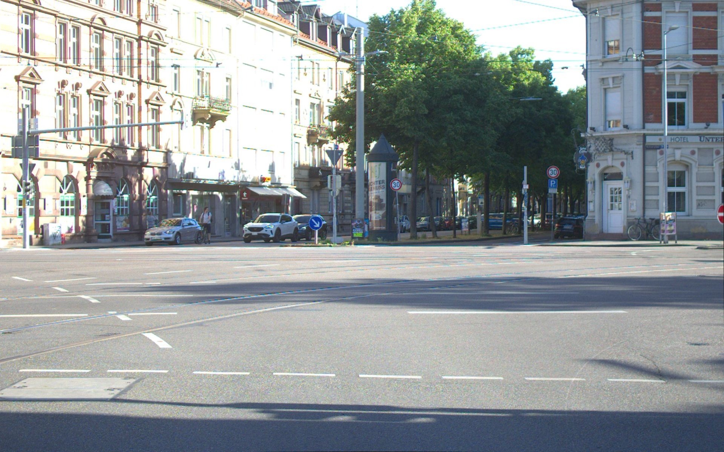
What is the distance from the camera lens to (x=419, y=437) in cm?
823

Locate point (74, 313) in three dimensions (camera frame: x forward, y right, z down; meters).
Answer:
(16.44, -3.64, 1.17)

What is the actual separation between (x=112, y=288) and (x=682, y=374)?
1215 centimetres

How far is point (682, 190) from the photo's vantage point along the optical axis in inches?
2278

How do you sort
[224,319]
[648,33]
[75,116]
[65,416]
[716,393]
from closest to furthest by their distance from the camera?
[65,416], [716,393], [224,319], [648,33], [75,116]

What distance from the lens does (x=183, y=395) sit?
9603 millimetres

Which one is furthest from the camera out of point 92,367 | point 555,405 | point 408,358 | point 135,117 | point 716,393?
point 135,117

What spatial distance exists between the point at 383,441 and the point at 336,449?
15.5 inches

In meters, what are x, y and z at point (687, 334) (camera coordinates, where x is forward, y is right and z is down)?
(14.63, 3.71, 1.27)

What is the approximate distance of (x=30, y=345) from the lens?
42.1 ft

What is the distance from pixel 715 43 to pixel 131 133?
31990 mm

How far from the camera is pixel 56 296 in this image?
19.4 m

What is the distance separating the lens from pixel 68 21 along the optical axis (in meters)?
64.6

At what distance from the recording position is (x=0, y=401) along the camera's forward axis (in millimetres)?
9249

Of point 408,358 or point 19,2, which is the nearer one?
point 408,358

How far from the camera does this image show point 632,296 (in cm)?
1987

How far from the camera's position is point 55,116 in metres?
63.1

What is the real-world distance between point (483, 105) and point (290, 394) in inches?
2372

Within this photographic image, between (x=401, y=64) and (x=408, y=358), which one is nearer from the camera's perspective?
(x=408, y=358)

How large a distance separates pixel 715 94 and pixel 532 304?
137 ft

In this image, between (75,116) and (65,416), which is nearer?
(65,416)

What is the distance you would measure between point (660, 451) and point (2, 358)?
6392 millimetres

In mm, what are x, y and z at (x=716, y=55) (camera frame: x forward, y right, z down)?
(57457, 15853, -7325)
